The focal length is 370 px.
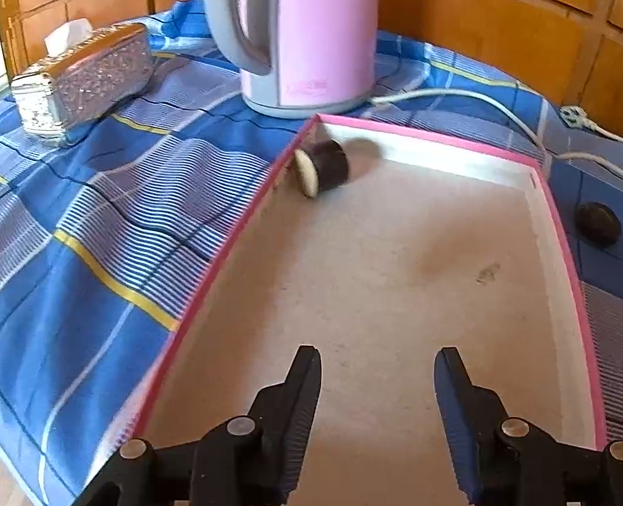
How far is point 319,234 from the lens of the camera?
230 millimetres

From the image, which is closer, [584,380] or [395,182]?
[584,380]

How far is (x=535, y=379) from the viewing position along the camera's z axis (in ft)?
0.51

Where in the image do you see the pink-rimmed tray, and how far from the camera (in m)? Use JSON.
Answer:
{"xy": [565, 263], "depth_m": 0.178}

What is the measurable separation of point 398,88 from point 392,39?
0.307ft

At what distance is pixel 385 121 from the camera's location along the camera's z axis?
0.32m

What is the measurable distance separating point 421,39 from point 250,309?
0.44 meters

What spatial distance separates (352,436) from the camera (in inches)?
5.71

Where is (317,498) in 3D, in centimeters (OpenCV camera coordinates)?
(-0.2, 9.9, 12.6)

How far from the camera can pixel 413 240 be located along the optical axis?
0.23m

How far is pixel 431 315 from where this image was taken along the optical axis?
18.8cm

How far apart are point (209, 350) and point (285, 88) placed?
252 millimetres

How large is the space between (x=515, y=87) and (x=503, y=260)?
31.7cm

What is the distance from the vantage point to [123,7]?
59.4 centimetres

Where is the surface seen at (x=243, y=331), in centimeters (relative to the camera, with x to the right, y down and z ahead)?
(-3.5, 3.9, 18.1)

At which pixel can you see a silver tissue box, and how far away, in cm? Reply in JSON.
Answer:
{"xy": [81, 80], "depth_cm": 32.6}

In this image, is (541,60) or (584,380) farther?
(541,60)

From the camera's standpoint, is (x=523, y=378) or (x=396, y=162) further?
(x=396, y=162)

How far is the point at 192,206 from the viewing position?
24.9cm
